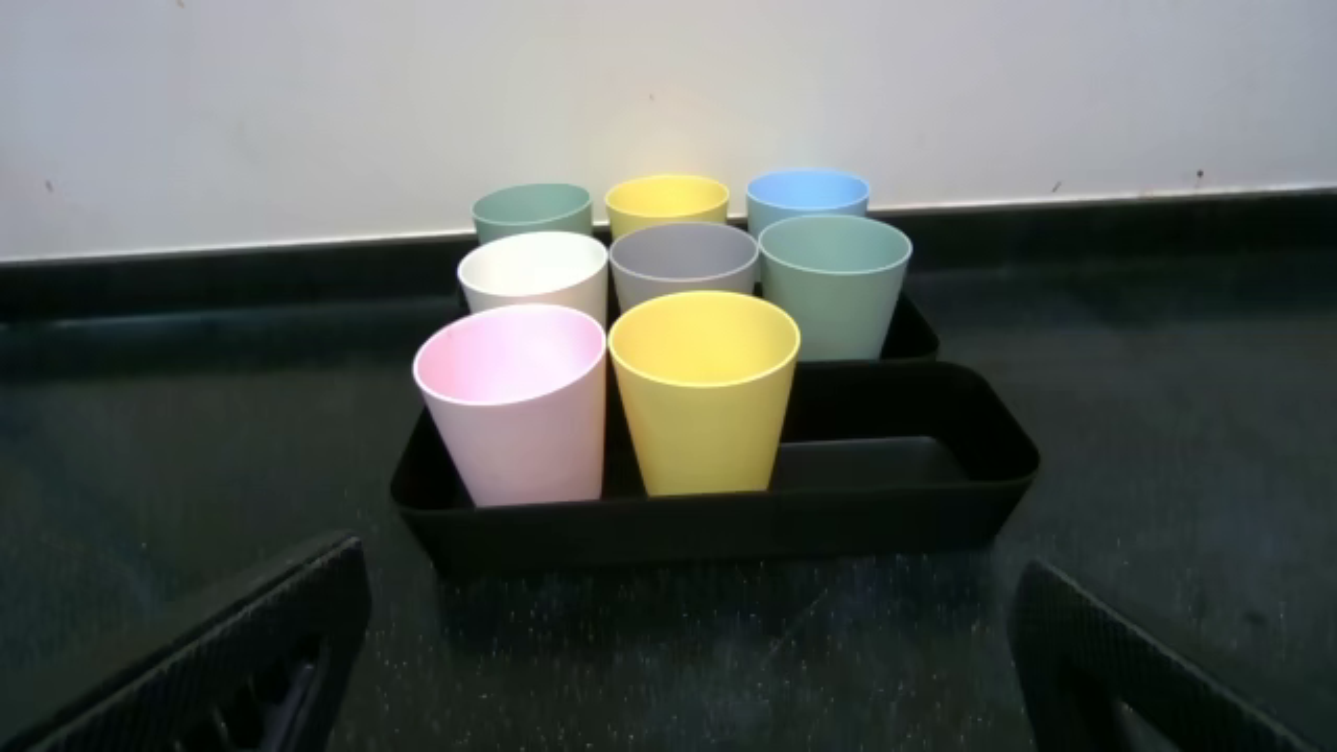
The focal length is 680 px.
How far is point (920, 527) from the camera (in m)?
0.28
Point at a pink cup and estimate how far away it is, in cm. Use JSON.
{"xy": [508, 366], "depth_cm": 31.2}
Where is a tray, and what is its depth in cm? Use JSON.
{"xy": [907, 462], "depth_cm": 33.9}
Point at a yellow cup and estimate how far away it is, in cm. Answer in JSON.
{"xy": [702, 345], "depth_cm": 31.7}
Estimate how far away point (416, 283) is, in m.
0.54
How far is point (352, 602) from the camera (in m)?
0.09
